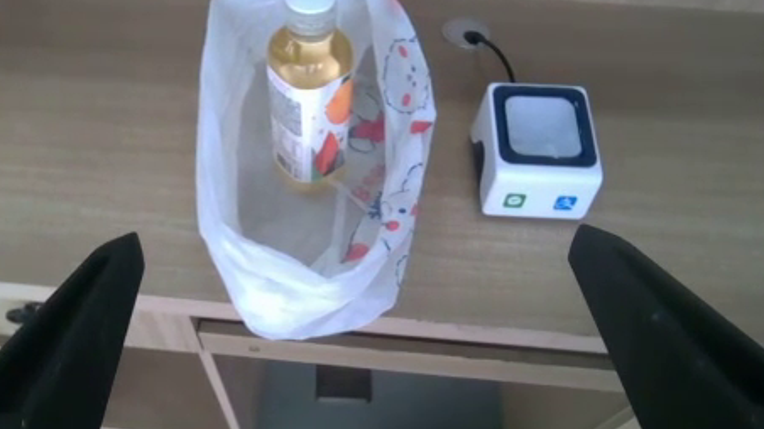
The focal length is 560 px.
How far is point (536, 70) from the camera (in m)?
0.608
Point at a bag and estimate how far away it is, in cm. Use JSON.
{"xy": [308, 272], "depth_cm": 36.5}
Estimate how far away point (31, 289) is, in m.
0.460
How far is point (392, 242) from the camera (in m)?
0.403
